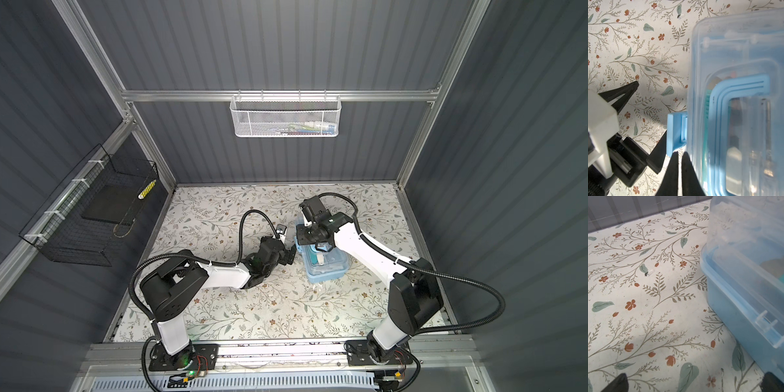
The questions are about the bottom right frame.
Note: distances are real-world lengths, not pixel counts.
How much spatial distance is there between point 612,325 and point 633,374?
73 mm

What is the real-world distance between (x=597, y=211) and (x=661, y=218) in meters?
0.158

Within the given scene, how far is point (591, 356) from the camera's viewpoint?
180 millimetres

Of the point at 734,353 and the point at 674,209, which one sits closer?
the point at 734,353

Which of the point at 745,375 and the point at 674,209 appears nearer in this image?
the point at 745,375

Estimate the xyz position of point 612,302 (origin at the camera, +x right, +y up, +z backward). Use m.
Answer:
(-0.111, -0.013, -0.224)

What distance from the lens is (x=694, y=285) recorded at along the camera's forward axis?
8.80 inches

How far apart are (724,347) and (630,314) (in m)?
0.134

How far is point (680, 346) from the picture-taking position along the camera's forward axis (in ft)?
0.562

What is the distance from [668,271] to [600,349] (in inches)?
5.63

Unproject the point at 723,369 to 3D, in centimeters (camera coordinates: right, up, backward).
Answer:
(4.1, -7.6, -15.0)

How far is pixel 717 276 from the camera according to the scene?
135 mm

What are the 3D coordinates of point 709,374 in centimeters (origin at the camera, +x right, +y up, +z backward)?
(2.5, -8.1, -15.0)

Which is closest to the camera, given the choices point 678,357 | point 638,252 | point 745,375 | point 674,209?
point 745,375

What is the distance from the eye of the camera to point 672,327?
0.615ft

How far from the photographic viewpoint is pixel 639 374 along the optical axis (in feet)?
0.524

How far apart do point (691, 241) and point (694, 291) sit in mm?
121

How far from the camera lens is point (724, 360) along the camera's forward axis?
15.5 centimetres

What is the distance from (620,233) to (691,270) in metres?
0.202

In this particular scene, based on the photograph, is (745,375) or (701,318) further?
(701,318)

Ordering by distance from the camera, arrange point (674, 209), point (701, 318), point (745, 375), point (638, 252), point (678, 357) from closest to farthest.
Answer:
point (745, 375) → point (678, 357) → point (701, 318) → point (638, 252) → point (674, 209)

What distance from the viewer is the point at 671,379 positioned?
15.2 cm

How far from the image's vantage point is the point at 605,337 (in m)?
0.192
